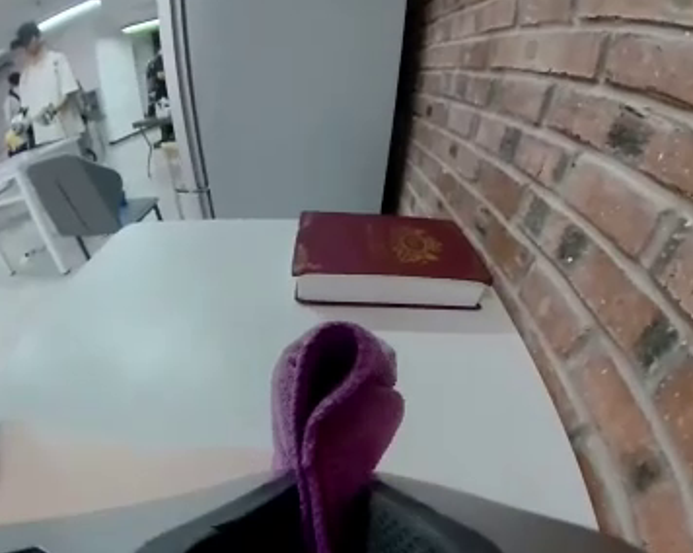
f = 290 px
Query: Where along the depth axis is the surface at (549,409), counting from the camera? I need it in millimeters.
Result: 239 millimeters
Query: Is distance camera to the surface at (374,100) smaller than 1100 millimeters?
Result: yes
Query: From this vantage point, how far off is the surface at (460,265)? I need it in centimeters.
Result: 34 centimeters
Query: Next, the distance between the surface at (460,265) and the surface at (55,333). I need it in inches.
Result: 20 inches
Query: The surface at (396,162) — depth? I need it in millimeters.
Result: 926 millimeters
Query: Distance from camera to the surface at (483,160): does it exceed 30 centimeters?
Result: yes
